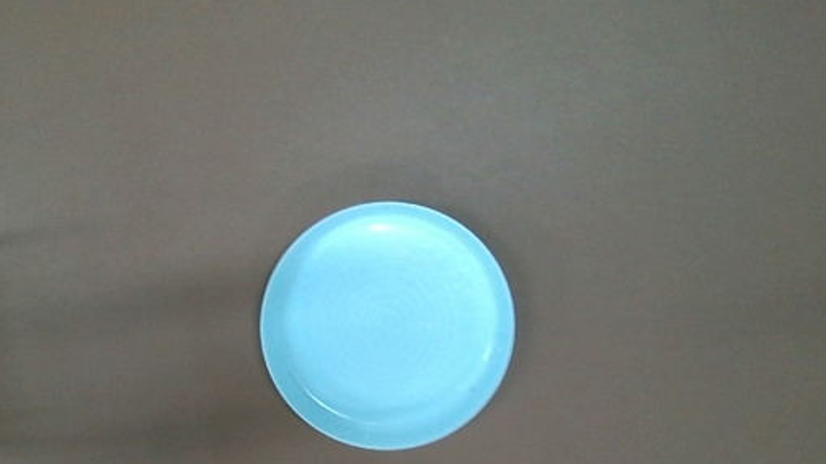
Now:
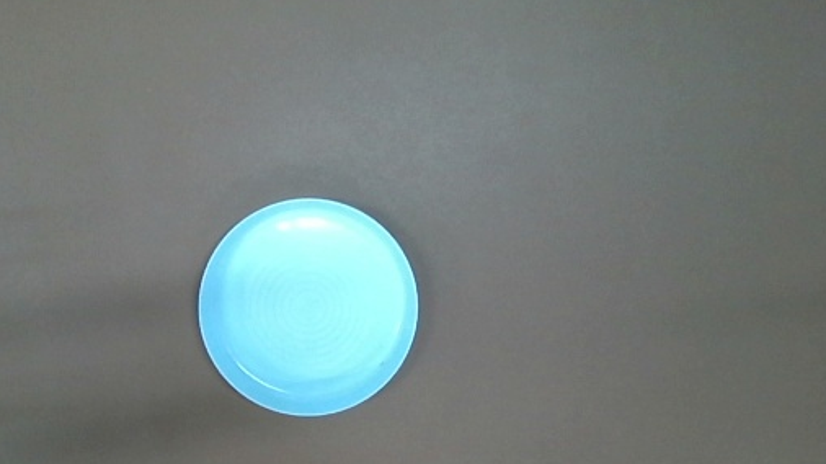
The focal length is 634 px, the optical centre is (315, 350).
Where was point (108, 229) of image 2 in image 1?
[162, 242]
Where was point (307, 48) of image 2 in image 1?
[381, 27]
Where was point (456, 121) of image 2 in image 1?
[559, 104]
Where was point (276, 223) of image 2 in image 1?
[348, 231]
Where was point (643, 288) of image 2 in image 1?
[794, 297]
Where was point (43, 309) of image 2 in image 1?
[94, 331]
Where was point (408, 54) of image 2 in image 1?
[501, 28]
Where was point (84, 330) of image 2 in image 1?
[138, 354]
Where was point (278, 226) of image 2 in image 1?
[349, 234]
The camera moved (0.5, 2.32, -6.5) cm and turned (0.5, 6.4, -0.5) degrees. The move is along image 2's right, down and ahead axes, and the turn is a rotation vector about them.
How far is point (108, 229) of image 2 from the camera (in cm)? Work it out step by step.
Match in image 1: (162, 242)
Lens distortion: small
Without the rotation = (162, 242) rotated by (-0.5, -6.4, 0.5) degrees = (86, 242)
Disparity in x = 86 - 108 = -22 px
Pixels from centre = 86 - 315 = -229 px
Depth = (focal length * move right - pixels from centre * move ahead) / disparity = (634 * 0.5 - (-229) * (-6.5)) / (-22) = (317 - 1488.5) / (-22) = -1171.5 / (-22) = 53.2 cm
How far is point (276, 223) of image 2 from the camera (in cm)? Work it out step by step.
Match in image 1: (348, 231)
Lens distortion: small
Without the rotation = (348, 231) rotated by (-0.5, -6.4, 0.5) degrees = (278, 237)
Disparity in y = 237 - 223 = 14 px
Pixels from centre = 237 - 350 = -113 px
Depth = (focal length * move down - pixels from centre * move ahead) / disparity = (634 * 2.32 - (-113) * (-6.5)) / 14 = (1470.88 - 734.5) / 14 = 736.38 / 14 = 52.6 cm
